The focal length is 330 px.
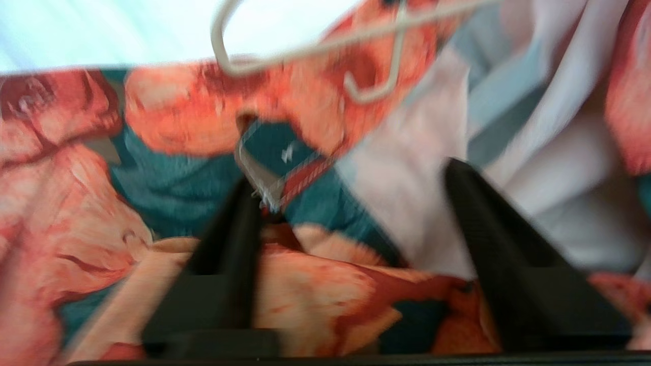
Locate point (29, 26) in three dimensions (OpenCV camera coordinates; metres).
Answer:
(-0.168, -0.091, 0.186)

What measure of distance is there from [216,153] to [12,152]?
3.93 inches

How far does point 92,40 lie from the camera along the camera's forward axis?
18.3 centimetres

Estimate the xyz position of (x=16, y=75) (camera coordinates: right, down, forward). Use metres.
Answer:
(-0.160, -0.057, 0.169)

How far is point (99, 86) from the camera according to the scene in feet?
0.551

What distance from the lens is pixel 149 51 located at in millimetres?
180

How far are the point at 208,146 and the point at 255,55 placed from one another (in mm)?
58

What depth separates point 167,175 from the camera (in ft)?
0.510

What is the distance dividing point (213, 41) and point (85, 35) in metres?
0.075

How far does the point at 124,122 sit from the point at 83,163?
27 mm

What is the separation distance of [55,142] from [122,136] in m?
0.033

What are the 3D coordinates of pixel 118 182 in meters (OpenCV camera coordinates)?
(-0.096, -0.002, 0.152)

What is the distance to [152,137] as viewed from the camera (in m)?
0.162

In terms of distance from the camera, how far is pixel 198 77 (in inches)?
6.51

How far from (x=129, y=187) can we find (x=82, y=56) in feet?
0.291

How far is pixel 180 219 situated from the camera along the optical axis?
148 millimetres

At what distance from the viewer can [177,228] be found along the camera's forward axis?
0.145m

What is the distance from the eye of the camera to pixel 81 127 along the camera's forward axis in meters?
0.163
